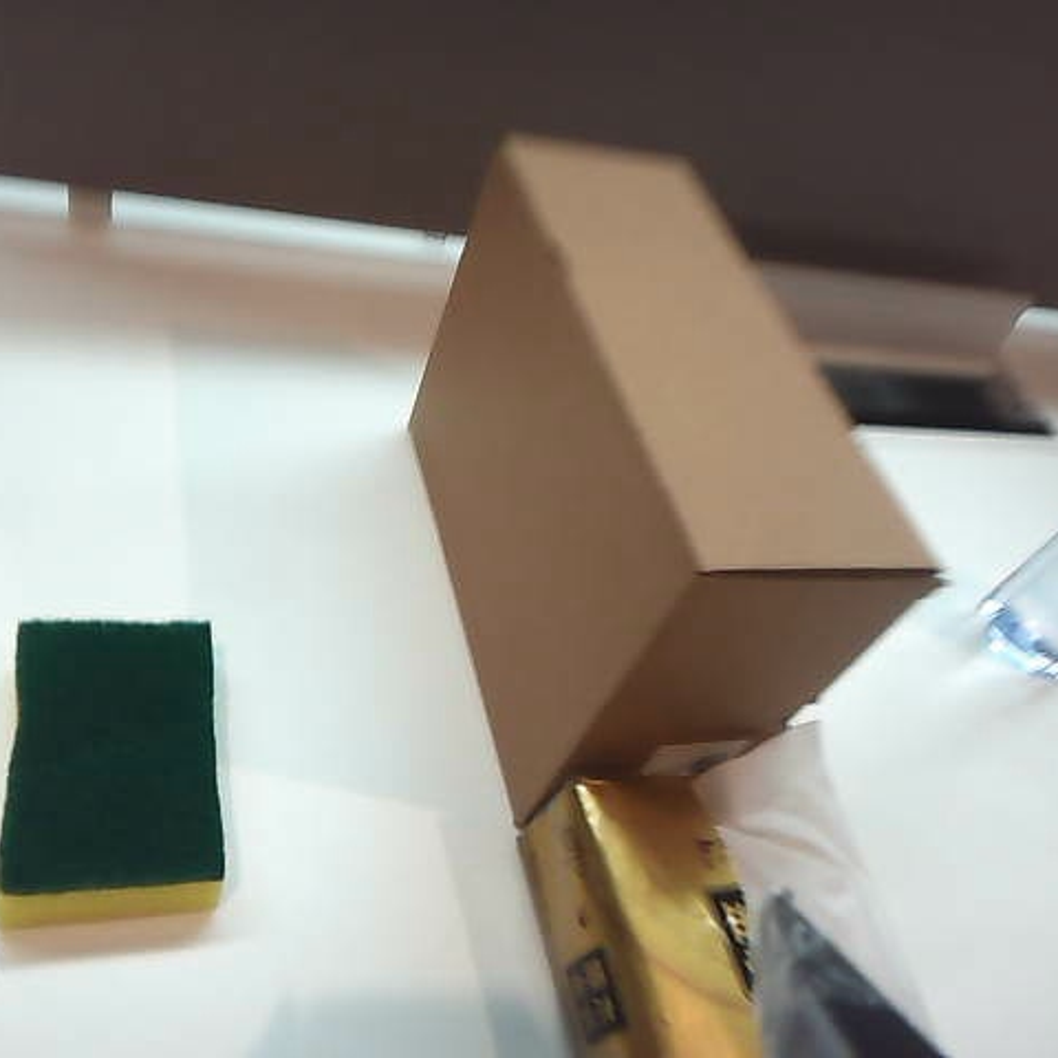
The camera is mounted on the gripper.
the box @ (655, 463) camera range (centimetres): 31
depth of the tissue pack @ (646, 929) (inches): 13
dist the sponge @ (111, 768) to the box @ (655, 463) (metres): 0.21
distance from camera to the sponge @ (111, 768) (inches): 14
